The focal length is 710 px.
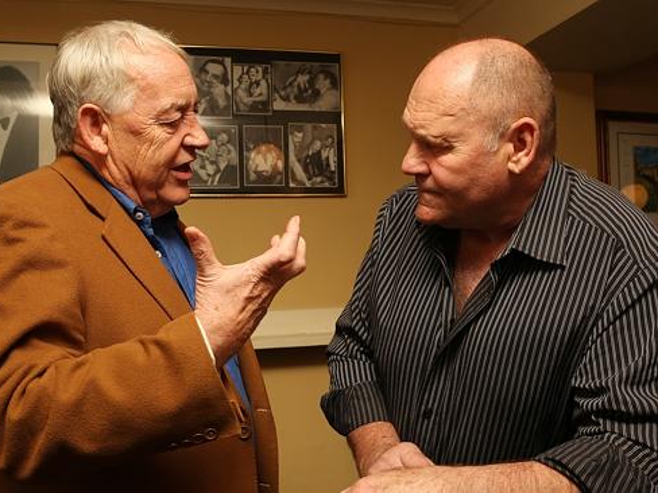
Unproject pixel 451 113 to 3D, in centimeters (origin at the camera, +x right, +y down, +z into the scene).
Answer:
(22, -24, 128)

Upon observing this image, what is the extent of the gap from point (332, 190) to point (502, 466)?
8.07 feet

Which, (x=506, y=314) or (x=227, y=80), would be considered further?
(x=227, y=80)

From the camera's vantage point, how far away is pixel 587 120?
3.55 m

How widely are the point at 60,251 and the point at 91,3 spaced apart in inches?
98.4

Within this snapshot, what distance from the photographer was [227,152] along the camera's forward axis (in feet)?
10.9

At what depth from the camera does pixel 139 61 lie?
1302mm

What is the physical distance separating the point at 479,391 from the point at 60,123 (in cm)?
91

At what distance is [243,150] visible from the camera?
131 inches

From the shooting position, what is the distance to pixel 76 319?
3.39 feet

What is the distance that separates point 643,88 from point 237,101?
213 centimetres

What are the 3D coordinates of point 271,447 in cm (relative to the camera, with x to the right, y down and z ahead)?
(-11, 40, 140)

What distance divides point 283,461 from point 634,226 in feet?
8.00

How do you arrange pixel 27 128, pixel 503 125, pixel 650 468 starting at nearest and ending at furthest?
1. pixel 650 468
2. pixel 503 125
3. pixel 27 128

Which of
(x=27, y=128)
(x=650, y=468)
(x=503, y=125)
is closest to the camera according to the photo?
(x=650, y=468)

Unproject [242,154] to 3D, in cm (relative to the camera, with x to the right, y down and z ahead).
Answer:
(-41, -43, 333)

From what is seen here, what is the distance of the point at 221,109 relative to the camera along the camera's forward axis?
10.9 ft

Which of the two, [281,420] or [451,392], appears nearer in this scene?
[451,392]

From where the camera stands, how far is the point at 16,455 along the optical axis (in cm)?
93

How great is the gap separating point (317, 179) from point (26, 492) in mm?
2478

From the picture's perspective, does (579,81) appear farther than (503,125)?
Yes

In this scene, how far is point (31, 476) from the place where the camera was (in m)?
0.94

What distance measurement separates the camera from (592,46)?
315cm
